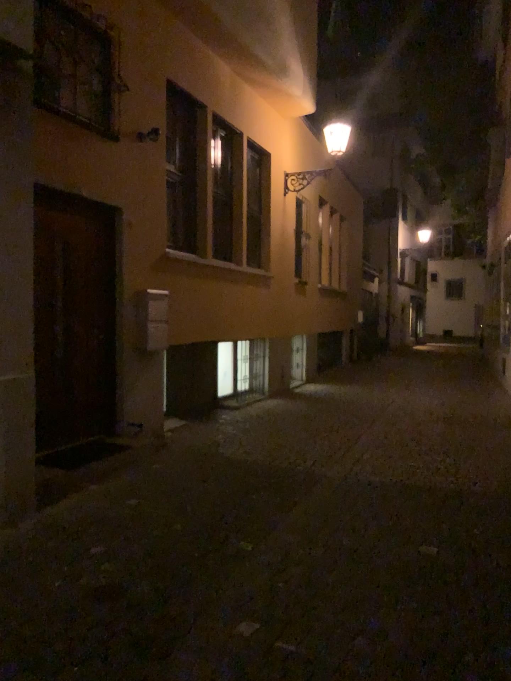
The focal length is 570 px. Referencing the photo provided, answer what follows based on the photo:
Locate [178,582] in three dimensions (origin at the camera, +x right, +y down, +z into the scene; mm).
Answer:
(-424, 1391, 3182)

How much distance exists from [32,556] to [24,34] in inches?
133

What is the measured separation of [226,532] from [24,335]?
1.94 meters

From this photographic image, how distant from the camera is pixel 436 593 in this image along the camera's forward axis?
3.08 meters

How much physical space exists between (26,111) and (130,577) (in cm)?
296

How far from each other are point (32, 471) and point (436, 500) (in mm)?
3079

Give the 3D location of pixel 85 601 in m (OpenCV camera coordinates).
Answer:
(-0.87, 1.38, 2.93)

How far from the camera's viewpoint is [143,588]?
309cm

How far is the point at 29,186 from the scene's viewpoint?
391cm

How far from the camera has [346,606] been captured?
9.67ft

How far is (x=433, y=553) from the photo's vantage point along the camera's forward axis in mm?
3570

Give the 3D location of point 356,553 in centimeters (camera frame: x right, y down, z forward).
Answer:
(64, 138, 358)

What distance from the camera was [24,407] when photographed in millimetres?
3891

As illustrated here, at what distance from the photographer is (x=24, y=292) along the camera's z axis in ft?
12.8

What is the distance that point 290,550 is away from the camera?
11.9 feet

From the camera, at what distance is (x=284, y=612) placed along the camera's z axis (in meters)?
2.90
